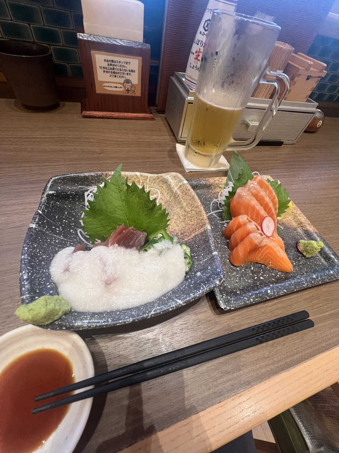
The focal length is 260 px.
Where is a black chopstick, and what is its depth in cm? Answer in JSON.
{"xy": [181, 364], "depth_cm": 18.1}
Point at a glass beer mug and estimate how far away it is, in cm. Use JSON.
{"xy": [232, 84], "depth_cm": 28.0}
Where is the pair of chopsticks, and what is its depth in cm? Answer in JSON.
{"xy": [181, 358], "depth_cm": 18.5}
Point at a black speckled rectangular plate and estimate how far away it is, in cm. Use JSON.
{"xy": [65, 234], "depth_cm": 23.1}
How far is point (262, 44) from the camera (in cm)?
24.9
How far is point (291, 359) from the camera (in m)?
0.21
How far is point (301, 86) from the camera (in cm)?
38.9
